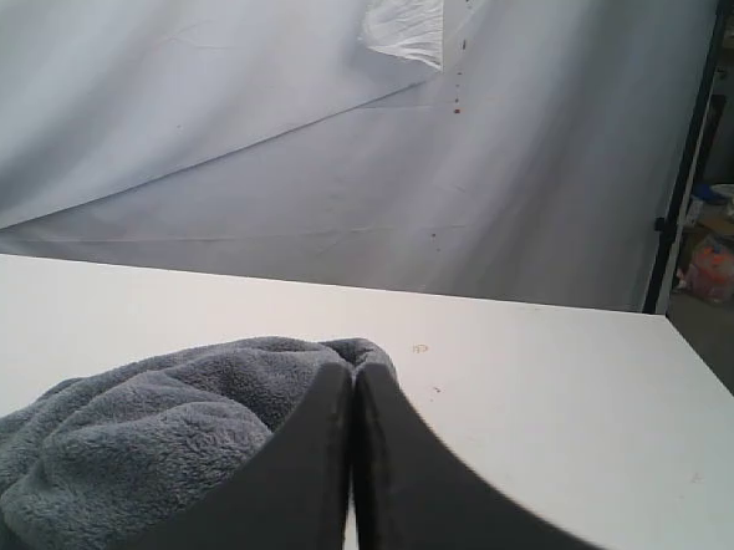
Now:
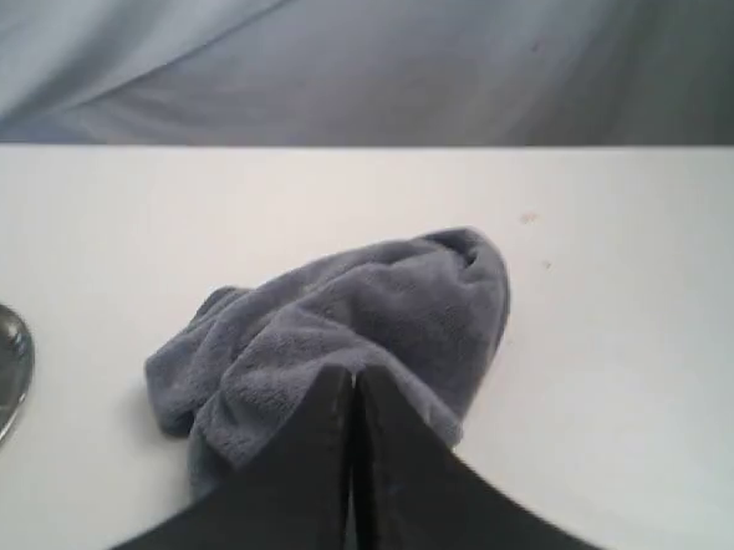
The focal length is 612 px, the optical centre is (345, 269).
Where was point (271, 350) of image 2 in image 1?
[117, 404]
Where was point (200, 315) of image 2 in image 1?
[39, 401]
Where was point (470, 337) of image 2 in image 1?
hidden
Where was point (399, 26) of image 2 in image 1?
[309, 202]
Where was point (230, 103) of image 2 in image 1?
[132, 254]
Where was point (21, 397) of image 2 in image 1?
out of view
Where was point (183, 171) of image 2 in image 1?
[62, 278]
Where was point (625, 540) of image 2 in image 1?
out of view
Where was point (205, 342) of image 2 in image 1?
[37, 418]
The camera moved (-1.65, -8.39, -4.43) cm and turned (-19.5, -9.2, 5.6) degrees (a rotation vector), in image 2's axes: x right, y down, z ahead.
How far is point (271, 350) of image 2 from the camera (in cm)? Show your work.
Same point in image 1: (117, 404)
Lens distortion: small
With the camera's turn undone = (117, 404) rotated by (19.5, 9.2, -5.6) degrees = (231, 207)
Parallax in y = 207 - 350 = -143 px
Pixels from centre = 207 - 269 = -62 px
Depth = (focal length * move down - pixels from centre * move ahead) / parallax = (612 * (-8.39) - (-62) * (-4.43)) / (-143) = (-5134.68 - 274.66) / (-143) = -5409.34 / (-143) = 37.8 cm
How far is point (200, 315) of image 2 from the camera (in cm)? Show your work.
Same point in image 1: (39, 401)
Lens distortion: small
With the camera's turn undone = (39, 401) rotated by (19.5, 9.2, -5.6) degrees = (162, 211)
Parallax in y = 211 - 315 = -104 px
Pixels from centre = 211 - 269 = -58 px
Depth = (focal length * move down - pixels from centre * move ahead) / parallax = (612 * (-8.39) - (-58) * (-4.43)) / (-104) = (-5134.68 - 256.94) / (-104) = -5391.62 / (-104) = 51.8 cm
